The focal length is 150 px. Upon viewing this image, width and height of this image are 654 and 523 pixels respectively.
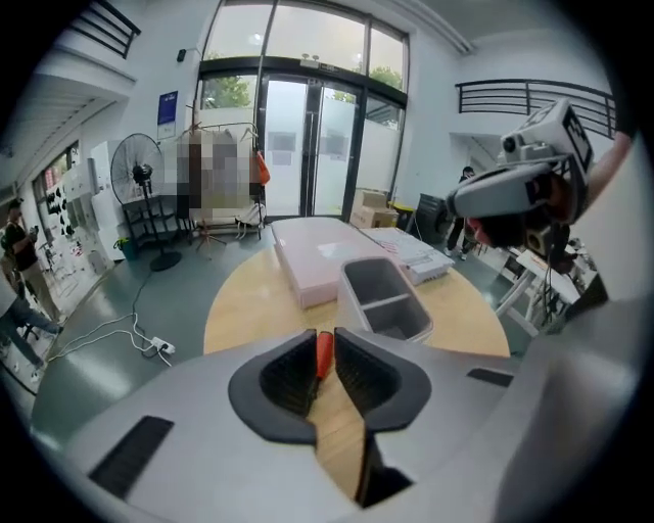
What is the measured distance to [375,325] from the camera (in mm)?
194

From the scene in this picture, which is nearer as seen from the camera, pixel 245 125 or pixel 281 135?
pixel 245 125

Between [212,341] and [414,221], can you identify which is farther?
[414,221]

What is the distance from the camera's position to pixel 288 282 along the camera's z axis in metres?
0.293

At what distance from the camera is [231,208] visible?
233.2 centimetres

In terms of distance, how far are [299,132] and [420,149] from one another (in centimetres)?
217.3

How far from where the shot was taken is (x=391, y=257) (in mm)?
332

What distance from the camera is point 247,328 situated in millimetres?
200

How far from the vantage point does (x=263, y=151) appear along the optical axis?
1.914 meters

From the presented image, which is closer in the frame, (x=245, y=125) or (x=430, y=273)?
(x=430, y=273)

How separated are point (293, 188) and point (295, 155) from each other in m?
0.514

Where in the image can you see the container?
(356, 304)

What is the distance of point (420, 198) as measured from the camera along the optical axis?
2.523 metres

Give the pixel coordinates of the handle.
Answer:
(323, 353)

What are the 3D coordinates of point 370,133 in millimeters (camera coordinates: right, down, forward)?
(812, -2207, 2236)

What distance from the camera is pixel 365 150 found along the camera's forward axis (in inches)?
93.25

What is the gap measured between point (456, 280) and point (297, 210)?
8.202ft

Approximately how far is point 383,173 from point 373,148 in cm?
51.9

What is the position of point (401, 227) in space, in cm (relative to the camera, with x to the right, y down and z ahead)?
(141.6, -55.7, 265.4)
